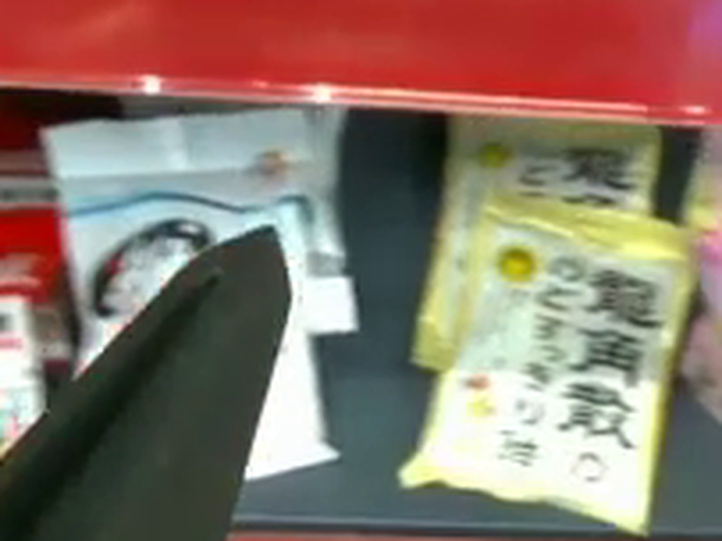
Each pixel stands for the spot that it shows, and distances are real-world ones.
Input: what is distance between pixel [368, 112] and pixel [464, 507]
Reply in plain English.
Output: As the crow flies, pixel [368, 112] to pixel [464, 507] is 27.8cm.
Input: Check whether pixel [26, 307] lies at a greater depth than pixel [378, 26]. Return a boolean.
Output: True
Input: closest to cam between pixel [464, 507] and pixel [368, 112]? Reply in plain English.
Output: From the camera's viewpoint, the closer of pixel [464, 507] and pixel [368, 112] is pixel [464, 507].
Input: depth from camera for pixel [467, 293]
Reply in plain English.
Output: Relative to the camera, pixel [467, 293] sits at a depth of 67.2cm.
Input: Report the depth value at pixel [97, 318]. Reply in plain English.
Output: From the viewpoint of this photo, pixel [97, 318] is 67.7cm away.
Input: So how far away from us is pixel [378, 347] in this picture? Reply in plain English.
Output: From where the picture was taken, pixel [378, 347] is about 68.8cm away.
